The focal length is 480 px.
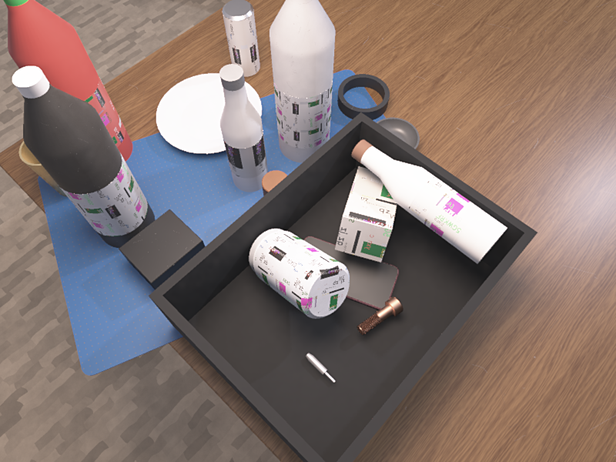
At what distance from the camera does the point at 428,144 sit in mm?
849

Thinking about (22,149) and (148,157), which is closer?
(22,149)

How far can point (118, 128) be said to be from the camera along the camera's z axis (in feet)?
2.569

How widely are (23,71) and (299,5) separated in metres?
0.319

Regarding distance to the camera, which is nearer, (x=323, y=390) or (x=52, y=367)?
(x=323, y=390)

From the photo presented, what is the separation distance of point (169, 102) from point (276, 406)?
1.841ft

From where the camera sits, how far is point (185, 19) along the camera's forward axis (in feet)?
7.264

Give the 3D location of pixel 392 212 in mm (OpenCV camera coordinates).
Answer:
(117, -25, 670)

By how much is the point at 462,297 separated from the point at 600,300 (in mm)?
204

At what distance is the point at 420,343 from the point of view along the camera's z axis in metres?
0.676

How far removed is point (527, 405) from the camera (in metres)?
0.641

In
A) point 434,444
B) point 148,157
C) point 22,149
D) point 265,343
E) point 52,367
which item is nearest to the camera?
point 434,444

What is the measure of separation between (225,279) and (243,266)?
3.7 centimetres

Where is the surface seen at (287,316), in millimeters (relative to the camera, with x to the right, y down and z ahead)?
(-29, 123, 695)

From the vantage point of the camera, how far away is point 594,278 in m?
0.727

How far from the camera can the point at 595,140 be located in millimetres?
851

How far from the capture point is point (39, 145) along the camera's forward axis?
0.540 m
